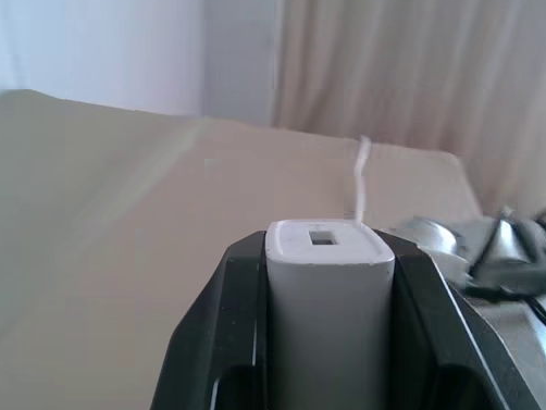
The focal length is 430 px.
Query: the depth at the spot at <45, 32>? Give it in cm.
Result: It's about 85.5 centimetres away.
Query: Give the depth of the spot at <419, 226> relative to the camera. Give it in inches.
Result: I'd estimate 12.1 inches.
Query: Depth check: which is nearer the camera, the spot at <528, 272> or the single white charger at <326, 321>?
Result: The single white charger at <326, 321>, by the look of it.
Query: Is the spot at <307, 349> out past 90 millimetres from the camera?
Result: No
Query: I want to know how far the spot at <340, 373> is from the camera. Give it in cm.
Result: About 7.1 centimetres.
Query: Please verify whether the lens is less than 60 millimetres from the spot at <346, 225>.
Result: No
